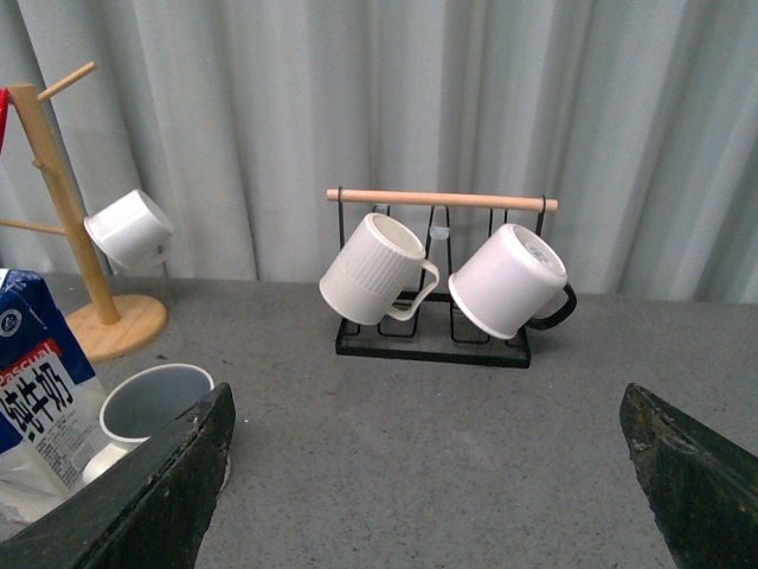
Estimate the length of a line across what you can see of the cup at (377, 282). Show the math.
Real span ≈ 11.4 cm
Endpoints: (351, 320), (413, 233)
Span in the image = √((413 - 351)² + (320 - 233)²) = 107 px
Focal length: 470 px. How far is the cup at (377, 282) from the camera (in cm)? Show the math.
Distance = focal length · real span / span in the image = 470 · 11.4 / 107 = 50.1 cm
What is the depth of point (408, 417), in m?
0.47
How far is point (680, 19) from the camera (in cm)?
50.3
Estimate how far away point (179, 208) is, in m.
0.64
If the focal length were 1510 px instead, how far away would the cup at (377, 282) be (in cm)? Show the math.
Distance = focal length · real span / span in the image = 1510 · 11.4 / 107 = 160.9 cm
